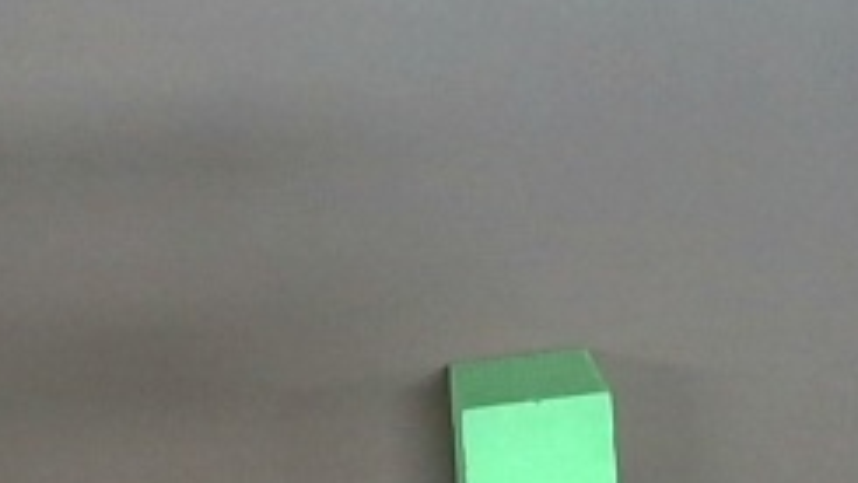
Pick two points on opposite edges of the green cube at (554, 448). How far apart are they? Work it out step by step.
Actual size: about 6.1 cm
Edge pixels: (457, 458), (613, 443)
Size in pixels = sqrt((613 - 457)^2 + (458 - 443)^2) = 157 px
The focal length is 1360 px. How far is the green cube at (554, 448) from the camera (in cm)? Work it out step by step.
Distance = focal length * actual size / size in pixels = 1360 * 6.1 / 157 = 52.8 cm
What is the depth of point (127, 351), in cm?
58.6
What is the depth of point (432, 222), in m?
0.573
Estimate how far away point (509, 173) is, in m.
0.569
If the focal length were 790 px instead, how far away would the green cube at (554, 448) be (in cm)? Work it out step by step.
Distance = focal length * actual size / size in pixels = 790 * 6.1 / 157 = 30.7 cm
